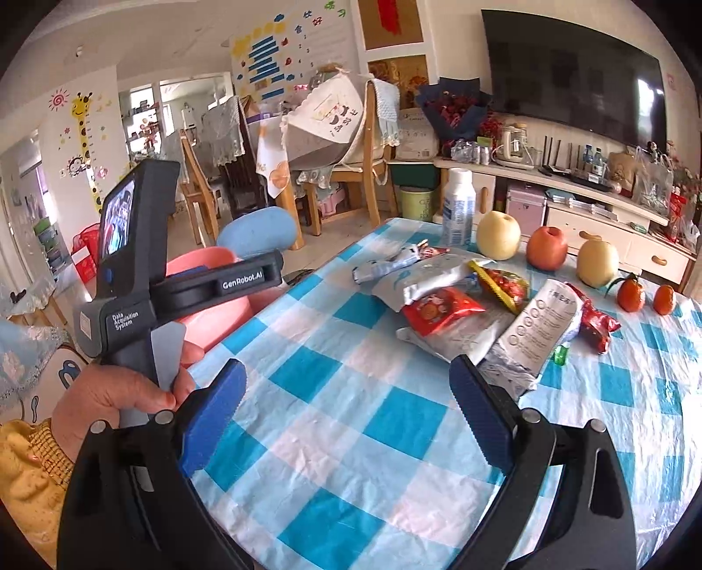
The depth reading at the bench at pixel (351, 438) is 0.19 m.
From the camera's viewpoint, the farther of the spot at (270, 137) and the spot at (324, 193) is the spot at (324, 193).
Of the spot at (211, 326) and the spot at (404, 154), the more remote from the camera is the spot at (404, 154).
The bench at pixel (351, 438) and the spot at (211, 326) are 0.21 m apart.
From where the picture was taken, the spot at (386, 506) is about 0.14 m away.
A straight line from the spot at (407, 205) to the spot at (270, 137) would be 0.89 m long.
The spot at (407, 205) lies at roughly 1.56 m from the camera.
